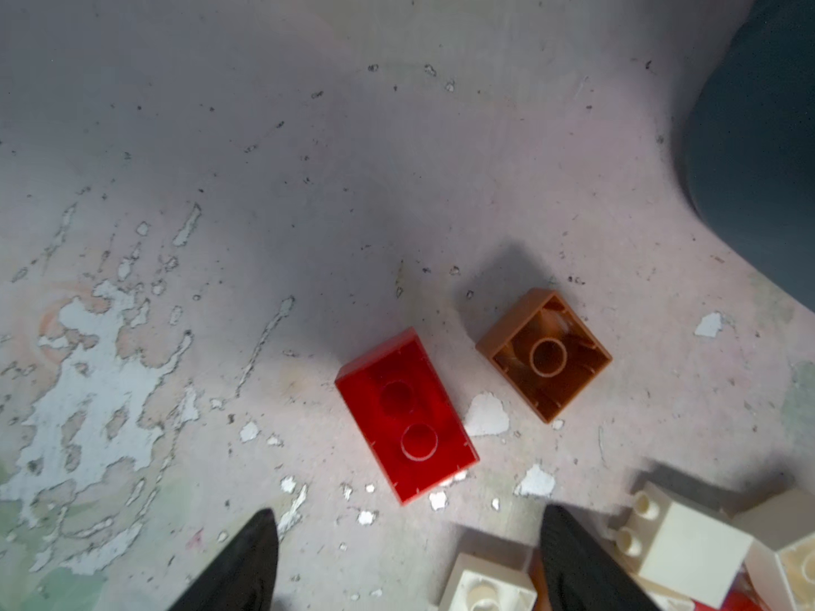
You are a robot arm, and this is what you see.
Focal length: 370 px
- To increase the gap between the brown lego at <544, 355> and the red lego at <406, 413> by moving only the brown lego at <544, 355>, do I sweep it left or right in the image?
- Right.
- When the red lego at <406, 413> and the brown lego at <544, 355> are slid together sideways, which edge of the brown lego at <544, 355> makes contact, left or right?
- Left.
